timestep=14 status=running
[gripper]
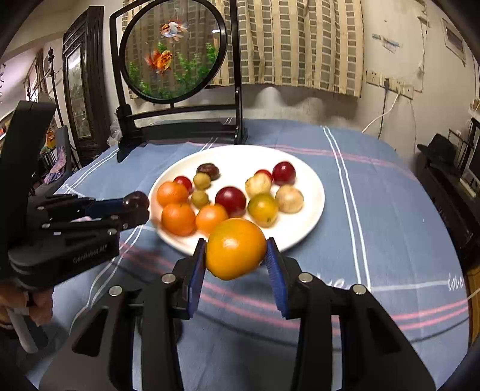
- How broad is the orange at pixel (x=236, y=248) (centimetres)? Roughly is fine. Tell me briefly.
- Close to 4 cm.
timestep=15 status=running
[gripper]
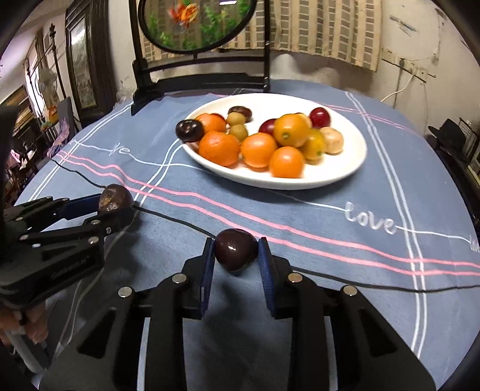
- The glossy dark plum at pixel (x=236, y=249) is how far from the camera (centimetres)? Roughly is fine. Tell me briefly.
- Approximately 11 cm.
